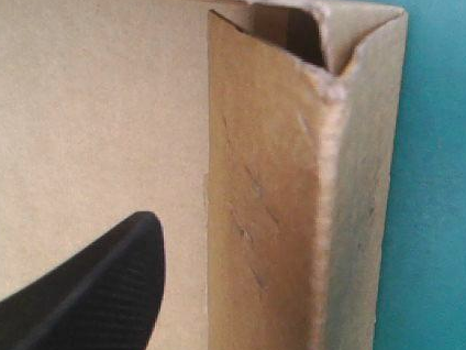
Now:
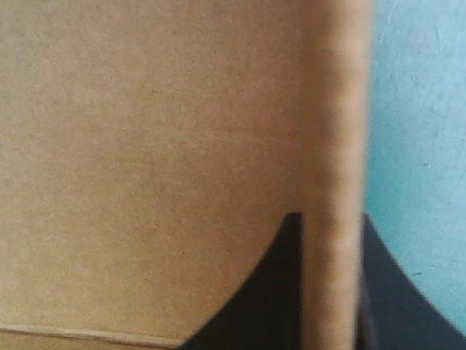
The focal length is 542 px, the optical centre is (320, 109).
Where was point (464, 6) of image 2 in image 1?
out of view
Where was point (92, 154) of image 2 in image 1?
out of view
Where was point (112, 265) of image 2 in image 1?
out of view
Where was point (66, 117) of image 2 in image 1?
out of view
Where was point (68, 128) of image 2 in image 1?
out of view
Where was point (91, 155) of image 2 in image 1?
out of view
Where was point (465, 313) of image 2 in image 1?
out of view
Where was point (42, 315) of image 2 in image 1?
out of view
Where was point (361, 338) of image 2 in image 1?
on the gripper
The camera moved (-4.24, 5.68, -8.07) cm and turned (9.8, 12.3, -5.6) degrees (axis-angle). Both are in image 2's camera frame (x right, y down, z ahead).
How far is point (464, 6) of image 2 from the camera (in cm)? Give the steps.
Match in image 1: out of view, so can't triangulate
Depth ~ 27.5 cm
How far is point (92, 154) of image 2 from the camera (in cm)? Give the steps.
Match in image 1: out of view, so can't triangulate
Depth ~ 17.2 cm
